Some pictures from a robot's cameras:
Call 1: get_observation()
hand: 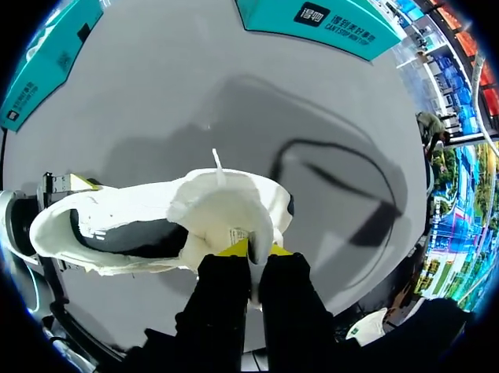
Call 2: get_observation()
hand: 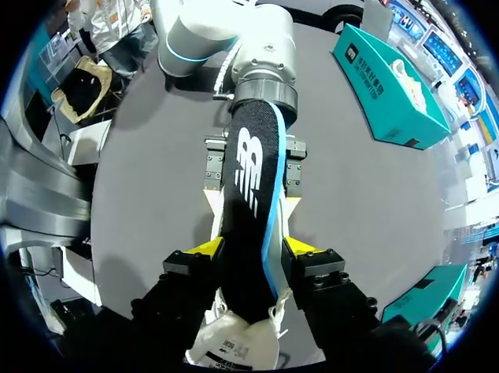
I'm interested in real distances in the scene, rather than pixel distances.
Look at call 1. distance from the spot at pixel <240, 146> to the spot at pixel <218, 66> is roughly 0.131 m
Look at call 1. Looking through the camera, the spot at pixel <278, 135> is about 0.216 m away.
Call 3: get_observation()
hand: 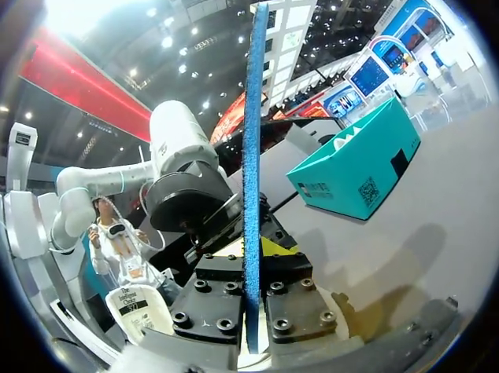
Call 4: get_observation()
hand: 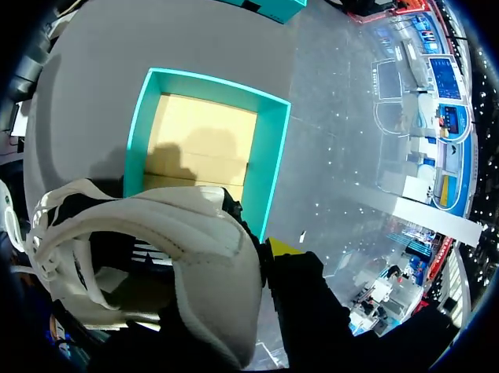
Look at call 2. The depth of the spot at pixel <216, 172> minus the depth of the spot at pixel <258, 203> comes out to 0.085 m.
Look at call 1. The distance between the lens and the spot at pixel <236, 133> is 0.204 m.
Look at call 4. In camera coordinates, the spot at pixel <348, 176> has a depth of 0.661 m.
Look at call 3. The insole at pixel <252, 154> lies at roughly 0.074 m from the camera.
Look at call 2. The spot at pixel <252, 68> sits 0.179 m from the camera.
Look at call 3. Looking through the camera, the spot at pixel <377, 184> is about 0.246 m away.
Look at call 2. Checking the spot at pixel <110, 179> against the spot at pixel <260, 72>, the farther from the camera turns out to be the spot at pixel <110, 179>.
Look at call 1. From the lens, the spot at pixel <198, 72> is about 0.190 m away.
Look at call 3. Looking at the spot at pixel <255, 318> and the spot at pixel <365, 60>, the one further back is the spot at pixel <365, 60>.
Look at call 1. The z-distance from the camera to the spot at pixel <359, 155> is 0.250 m.
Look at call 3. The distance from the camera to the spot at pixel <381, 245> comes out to 0.170 m.
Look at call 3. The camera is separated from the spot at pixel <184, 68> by 4.263 m.
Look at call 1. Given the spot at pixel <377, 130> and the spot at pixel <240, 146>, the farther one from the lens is the spot at pixel <377, 130>.
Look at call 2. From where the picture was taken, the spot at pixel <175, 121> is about 0.278 m away.
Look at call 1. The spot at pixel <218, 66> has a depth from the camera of 0.196 m.
